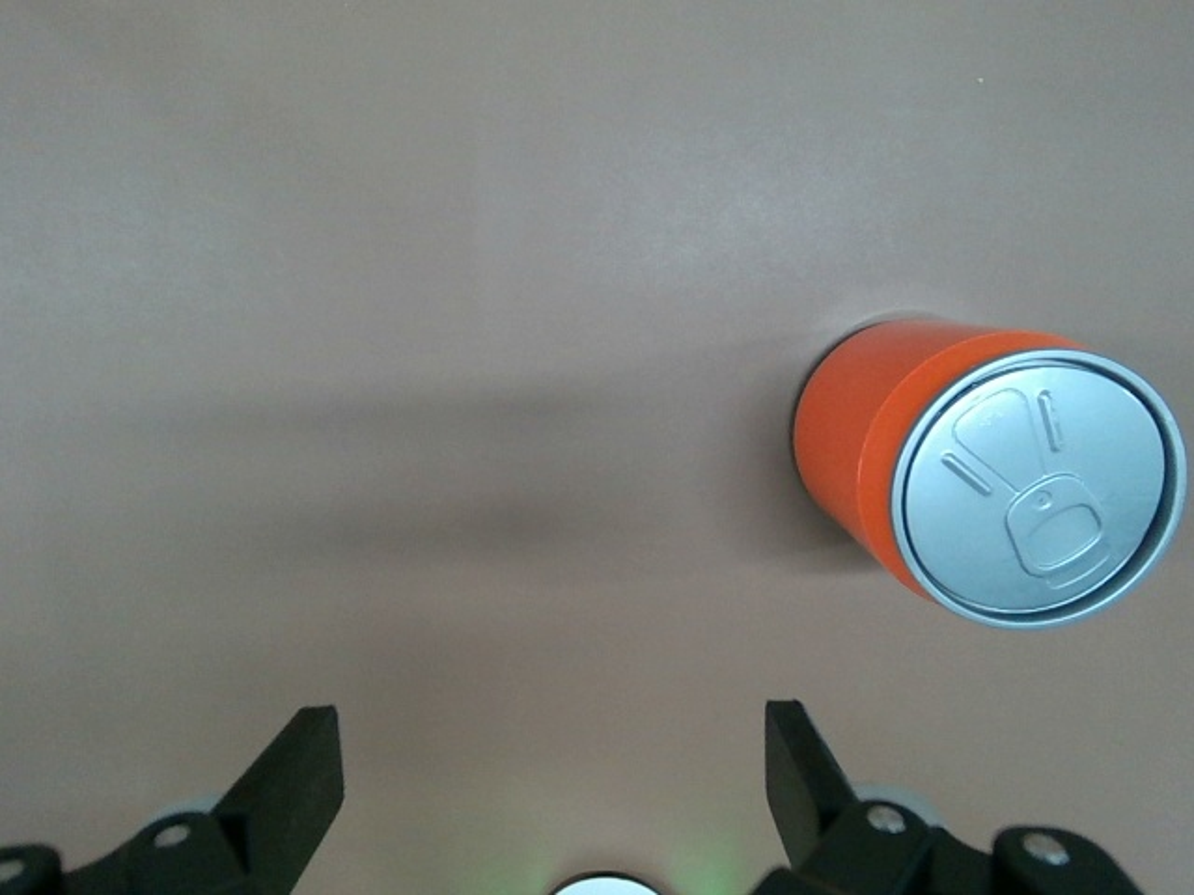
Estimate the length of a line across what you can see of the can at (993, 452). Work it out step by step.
Actual span ~ 16.4 cm
Edge pixels: (922, 595), (1051, 337)
Span in the image = sqrt((1051 - 922)**2 + (595 - 337)**2) = 288 px
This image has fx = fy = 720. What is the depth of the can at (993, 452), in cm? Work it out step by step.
Distance from the camera = focal length * actual span / span in the image = 720 * 16.4 / 288 = 41.0 cm
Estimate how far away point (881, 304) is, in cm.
58.3
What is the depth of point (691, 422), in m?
0.61
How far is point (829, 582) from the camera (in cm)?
63.2
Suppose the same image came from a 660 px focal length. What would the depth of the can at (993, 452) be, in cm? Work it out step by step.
Distance from the camera = focal length * actual span / span in the image = 660 * 16.4 / 288 = 37.6 cm
